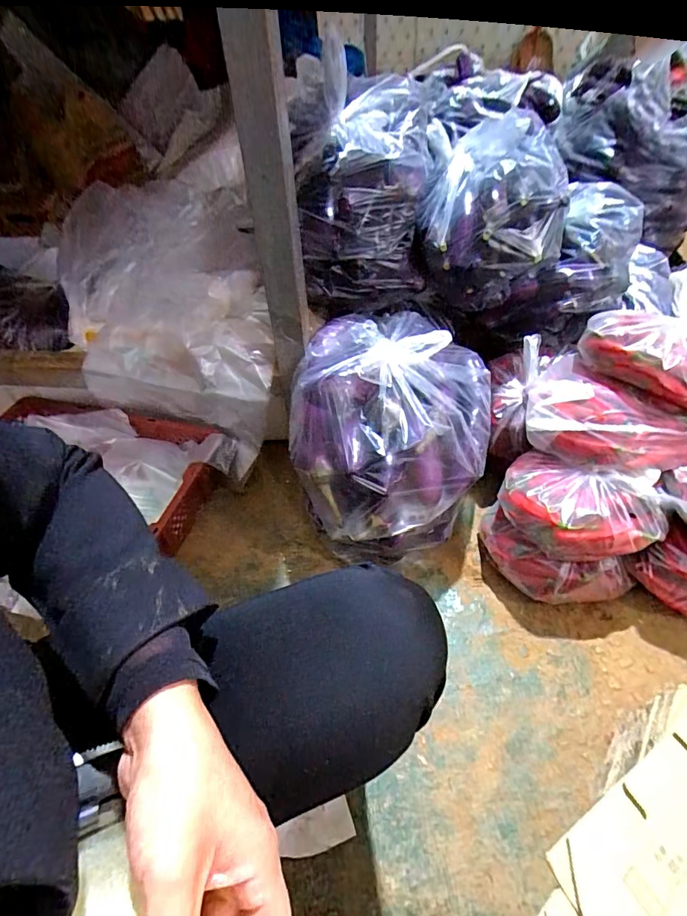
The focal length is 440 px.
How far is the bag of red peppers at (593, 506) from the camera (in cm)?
65.8
